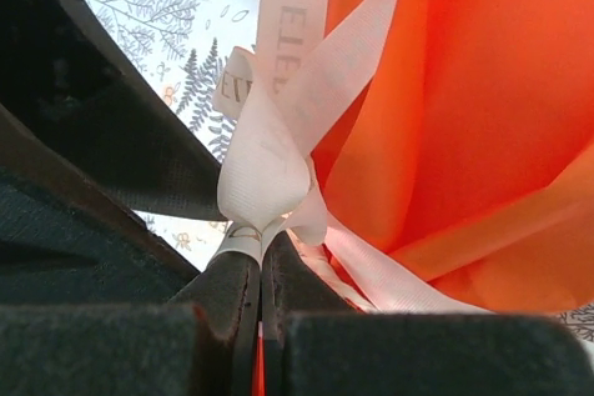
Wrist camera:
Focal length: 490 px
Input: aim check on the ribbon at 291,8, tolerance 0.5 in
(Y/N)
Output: N
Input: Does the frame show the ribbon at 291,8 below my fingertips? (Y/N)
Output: N
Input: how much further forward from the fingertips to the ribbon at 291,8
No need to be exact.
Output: ~3 in
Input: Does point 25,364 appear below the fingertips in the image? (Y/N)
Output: Y
